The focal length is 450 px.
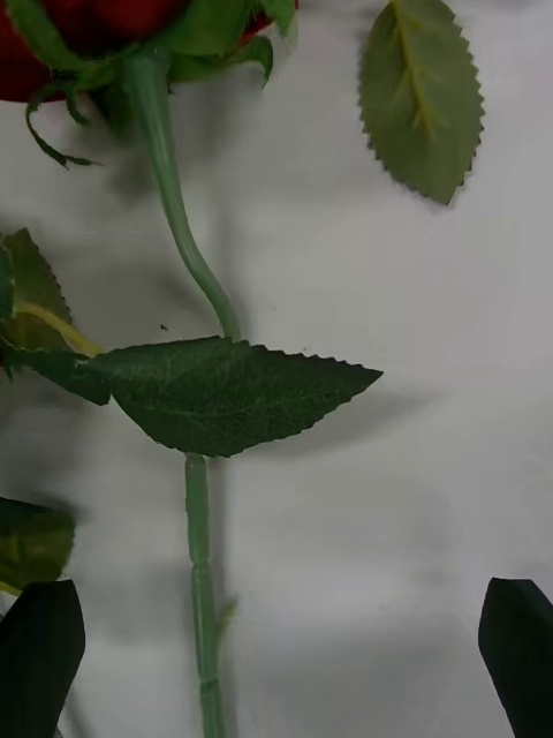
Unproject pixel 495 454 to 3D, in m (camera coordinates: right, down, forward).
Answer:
(0.055, 0.021, 0.110)

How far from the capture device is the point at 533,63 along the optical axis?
0.336ft

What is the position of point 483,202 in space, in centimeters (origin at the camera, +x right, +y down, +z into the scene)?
(5.0, -4.0, 10.6)

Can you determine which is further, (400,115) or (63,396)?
(63,396)

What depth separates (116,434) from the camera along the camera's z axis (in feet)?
0.413

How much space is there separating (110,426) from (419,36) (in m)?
0.124

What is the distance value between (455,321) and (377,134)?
1.92 inches

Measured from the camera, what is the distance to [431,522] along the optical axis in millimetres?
114

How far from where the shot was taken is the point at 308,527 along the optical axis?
119 millimetres

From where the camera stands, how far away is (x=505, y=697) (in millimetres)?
86

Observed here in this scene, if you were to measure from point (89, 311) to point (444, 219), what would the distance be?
9.5 centimetres

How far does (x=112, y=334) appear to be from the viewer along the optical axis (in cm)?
12.4

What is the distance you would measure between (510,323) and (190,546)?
3.97 inches

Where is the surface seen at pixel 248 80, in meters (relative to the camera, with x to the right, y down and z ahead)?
(-0.006, -0.073, 0.113)

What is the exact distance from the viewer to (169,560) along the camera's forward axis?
12.6 cm

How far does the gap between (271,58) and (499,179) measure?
0.204 ft

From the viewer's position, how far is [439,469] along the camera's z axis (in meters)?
0.113

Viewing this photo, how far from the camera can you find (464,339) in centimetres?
10.9

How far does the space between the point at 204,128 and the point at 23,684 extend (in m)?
0.125
